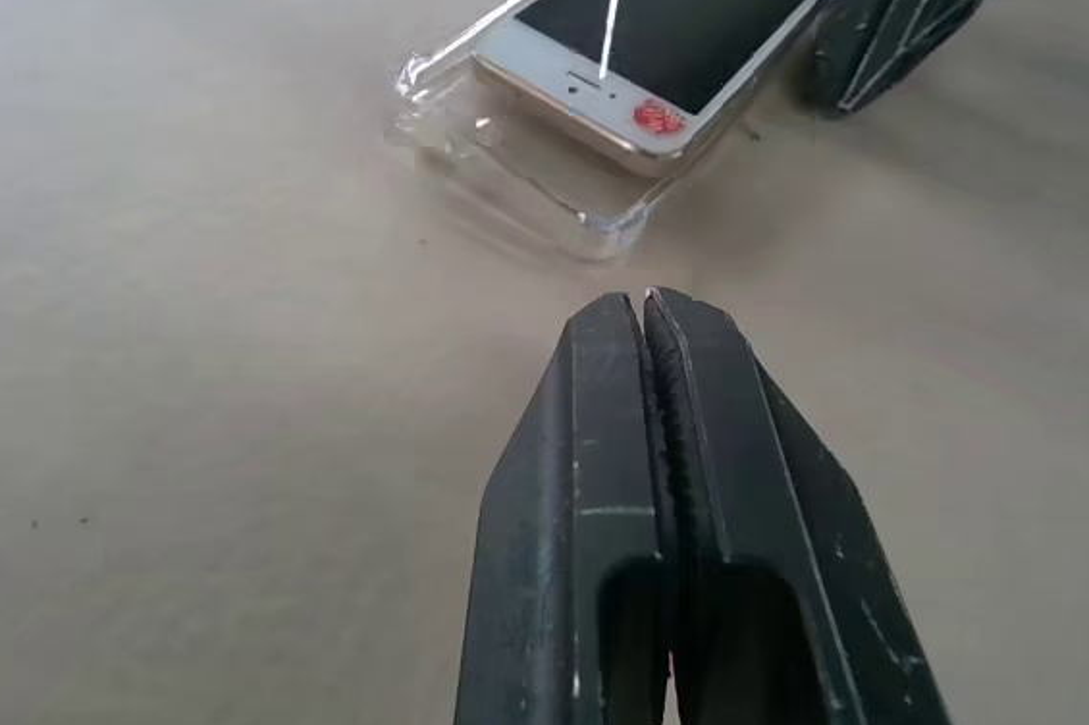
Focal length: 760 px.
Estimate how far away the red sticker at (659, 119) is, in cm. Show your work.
Physical size ≈ 1.0 cm
Edges: (636, 108), (681, 130)
Size in pixels = sqrt((681 - 636)^2 + (130 - 108)^2) = 50 px
Depth = focal length * physical size / size in pixels = 760 * 1.0 / 50 = 15.2 cm
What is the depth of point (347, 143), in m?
0.15
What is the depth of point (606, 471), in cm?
6.3
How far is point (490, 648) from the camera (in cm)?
5.5
